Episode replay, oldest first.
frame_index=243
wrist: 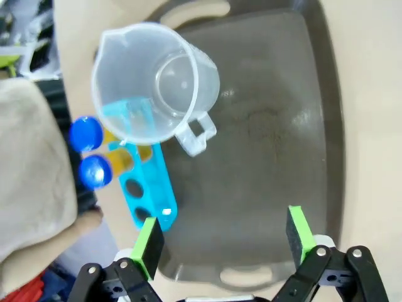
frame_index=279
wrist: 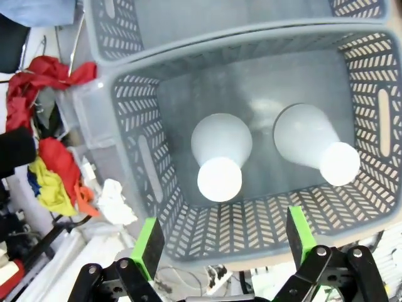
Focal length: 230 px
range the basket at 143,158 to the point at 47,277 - 144.4cm.
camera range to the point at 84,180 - 122.6cm.
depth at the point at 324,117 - 27.1cm.
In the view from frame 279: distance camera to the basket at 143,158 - 24.8cm.
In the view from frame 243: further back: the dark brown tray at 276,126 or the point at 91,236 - The point at 91,236.
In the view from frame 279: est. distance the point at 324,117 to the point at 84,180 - 130.4cm.
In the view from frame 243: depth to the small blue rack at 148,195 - 26.5cm.
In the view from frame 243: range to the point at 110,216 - 37.0cm.
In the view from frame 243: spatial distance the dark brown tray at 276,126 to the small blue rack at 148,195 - 17.3cm.
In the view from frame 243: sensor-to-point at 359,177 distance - 25.5cm.
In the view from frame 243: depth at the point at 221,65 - 25.3cm.
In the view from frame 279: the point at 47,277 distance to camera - 104.9cm.
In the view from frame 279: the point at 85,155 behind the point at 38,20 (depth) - 48.9cm.
